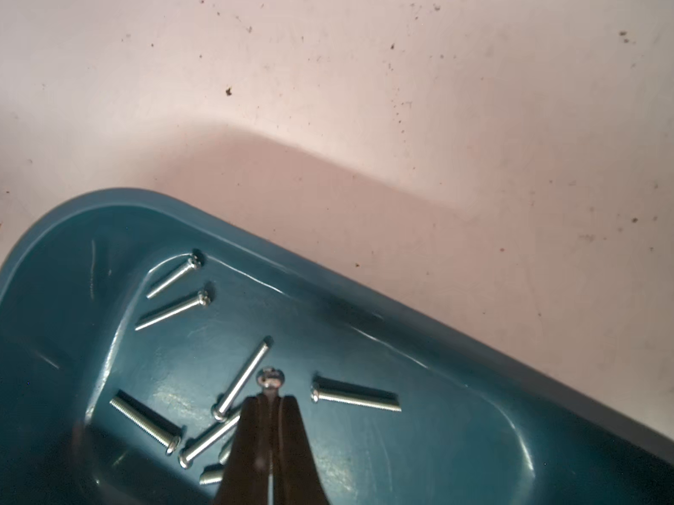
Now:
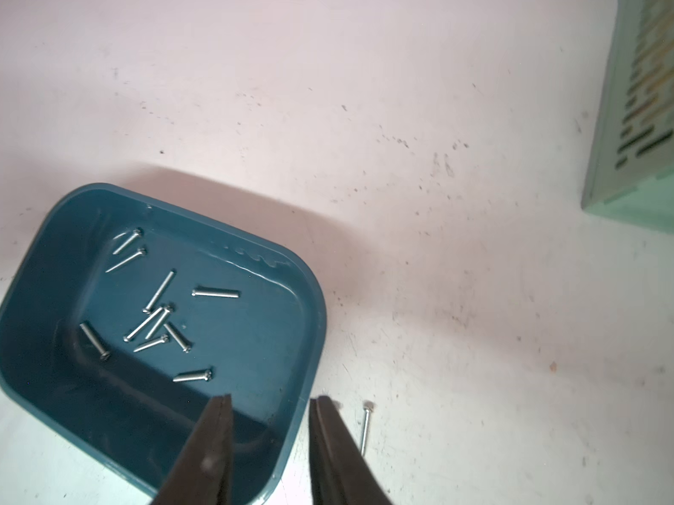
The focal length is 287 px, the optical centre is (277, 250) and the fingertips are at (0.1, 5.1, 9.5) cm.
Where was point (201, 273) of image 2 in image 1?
[322, 352]
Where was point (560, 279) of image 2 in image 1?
out of view
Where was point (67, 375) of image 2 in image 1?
out of view
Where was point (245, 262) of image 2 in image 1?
[406, 345]
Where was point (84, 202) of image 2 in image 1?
[85, 226]
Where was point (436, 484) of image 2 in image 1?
out of view
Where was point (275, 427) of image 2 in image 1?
out of view
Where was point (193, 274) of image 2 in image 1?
[307, 351]
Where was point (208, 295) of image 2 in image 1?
[343, 401]
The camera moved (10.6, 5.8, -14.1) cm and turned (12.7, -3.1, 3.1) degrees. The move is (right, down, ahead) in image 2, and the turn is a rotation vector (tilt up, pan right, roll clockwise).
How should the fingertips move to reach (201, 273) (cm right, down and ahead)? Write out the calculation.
Same point in image 1: (322, 352)
Lens distortion: small
Without the rotation = (322, 352) rotated by (-12.7, 3.1, -3.1) degrees = (352, 429)
Disparity in y = 429 - 273 = 156 px
Pixels from centre = 429 - 250 = 179 px
Depth = (focal length * move down - pixels from centre * move ahead) / disparity = (287 * 5.8 - 179 * (-14.1)) / 156 = (1664.6 - (-2523.9)) / 156 = 4188.5 / 156 = 26.8 cm
Right of the camera ~ -7.0 cm
Down from the camera ~ 2.0 cm
Offset = (right, down, depth) - fingertips = (-7.0, 2.0, 26.8) - (0.1, 5.1, 9.5) = (-7.1, -3.1, 17.3) cm
Between the fingers? no
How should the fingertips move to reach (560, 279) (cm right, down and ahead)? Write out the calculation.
Same point in image 1: out of view, so can't triangulate
Depth by eye ~ 22.7 cm
Right of the camera ~ 22.5 cm
Down from the camera ~ 2.1 cm
Offset = (right, down, depth) - fingertips = (22.5, 2.1, 22.7) - (0.1, 5.1, 9.5) = (22.4, -3.0, 13.2) cm
Between the fingers? no
